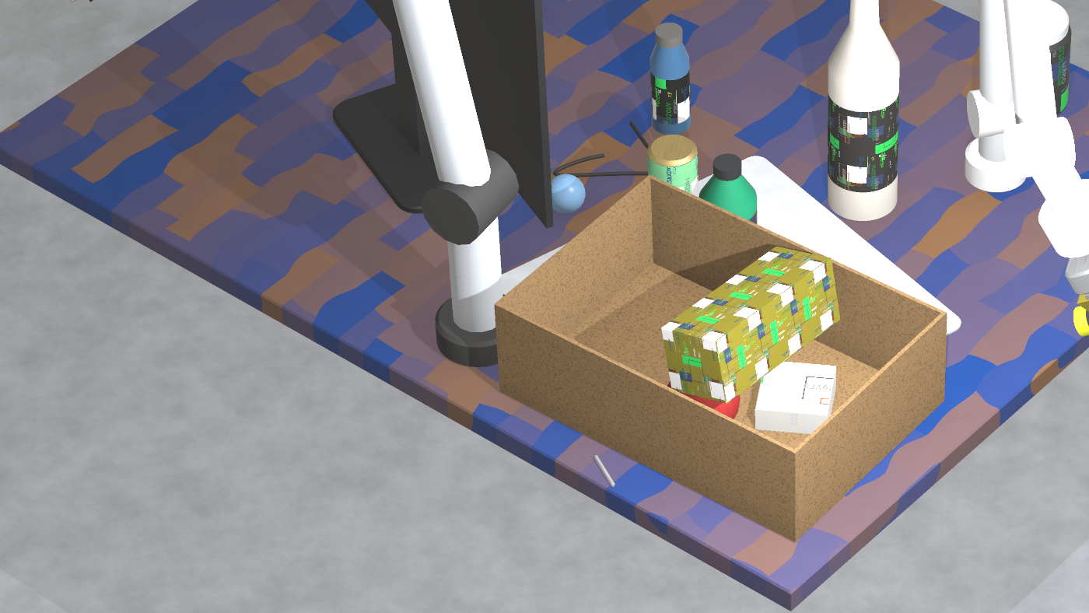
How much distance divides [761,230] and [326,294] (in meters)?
0.485

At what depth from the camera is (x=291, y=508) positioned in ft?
17.902

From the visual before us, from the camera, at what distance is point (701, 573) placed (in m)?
5.329

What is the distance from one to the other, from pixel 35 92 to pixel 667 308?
2097 millimetres

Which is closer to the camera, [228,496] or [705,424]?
[705,424]

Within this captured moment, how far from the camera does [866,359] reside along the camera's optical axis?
422.8cm

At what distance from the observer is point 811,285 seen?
13.529ft

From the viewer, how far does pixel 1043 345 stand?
4252mm

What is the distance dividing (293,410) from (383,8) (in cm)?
116.2

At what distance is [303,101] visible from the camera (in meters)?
4.624

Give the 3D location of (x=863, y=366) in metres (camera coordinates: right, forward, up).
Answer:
(0.332, 4.232, -0.062)

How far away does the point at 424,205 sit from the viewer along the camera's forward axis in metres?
4.156

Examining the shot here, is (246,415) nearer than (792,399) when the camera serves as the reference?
No

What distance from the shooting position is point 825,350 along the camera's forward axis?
425.3 centimetres

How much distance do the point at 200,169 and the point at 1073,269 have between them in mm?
1096

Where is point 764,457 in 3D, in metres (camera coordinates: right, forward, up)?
(0.216, 3.999, -0.149)

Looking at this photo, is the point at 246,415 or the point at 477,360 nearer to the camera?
the point at 477,360
